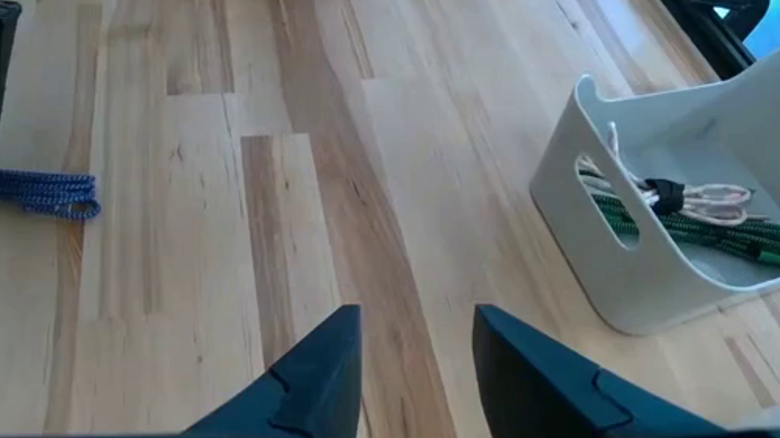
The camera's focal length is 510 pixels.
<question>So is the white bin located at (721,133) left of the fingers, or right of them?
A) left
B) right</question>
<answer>B</answer>
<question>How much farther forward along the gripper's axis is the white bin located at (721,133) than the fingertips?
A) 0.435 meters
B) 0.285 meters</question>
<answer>B</answer>
